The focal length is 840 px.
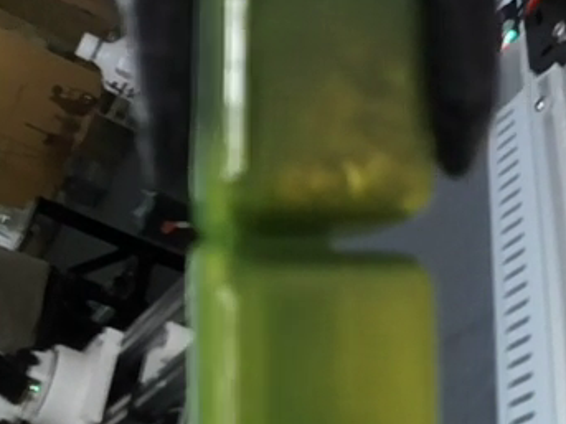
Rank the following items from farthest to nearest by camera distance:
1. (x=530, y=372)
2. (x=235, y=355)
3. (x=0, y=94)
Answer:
(x=0, y=94)
(x=530, y=372)
(x=235, y=355)

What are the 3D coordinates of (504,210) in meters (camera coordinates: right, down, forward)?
(0.131, 0.000, 0.490)

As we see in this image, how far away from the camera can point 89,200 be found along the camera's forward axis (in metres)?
5.604

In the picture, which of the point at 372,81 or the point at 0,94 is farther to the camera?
the point at 0,94

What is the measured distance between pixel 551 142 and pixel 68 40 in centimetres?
531.5

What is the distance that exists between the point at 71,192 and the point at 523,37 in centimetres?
523.8

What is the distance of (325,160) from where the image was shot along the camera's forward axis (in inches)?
3.05

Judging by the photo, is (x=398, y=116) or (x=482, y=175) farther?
(x=482, y=175)

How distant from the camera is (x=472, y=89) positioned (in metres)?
0.082

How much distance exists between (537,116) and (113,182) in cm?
527.2

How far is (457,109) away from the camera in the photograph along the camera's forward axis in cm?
8.3

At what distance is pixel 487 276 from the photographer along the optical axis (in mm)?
480

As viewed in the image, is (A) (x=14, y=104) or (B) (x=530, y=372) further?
(A) (x=14, y=104)

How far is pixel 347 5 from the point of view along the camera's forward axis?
82 mm

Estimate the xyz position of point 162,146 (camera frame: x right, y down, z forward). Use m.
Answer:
(-0.012, -0.006, 0.082)

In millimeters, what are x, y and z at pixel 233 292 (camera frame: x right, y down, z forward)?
(-4, 7, 73)

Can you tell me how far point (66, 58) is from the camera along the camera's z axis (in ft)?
17.888

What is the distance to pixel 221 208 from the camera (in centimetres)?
7.7

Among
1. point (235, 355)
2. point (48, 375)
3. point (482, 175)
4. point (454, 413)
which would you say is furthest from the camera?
point (48, 375)

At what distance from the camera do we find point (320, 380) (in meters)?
0.075

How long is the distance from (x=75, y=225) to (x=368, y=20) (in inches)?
133.66
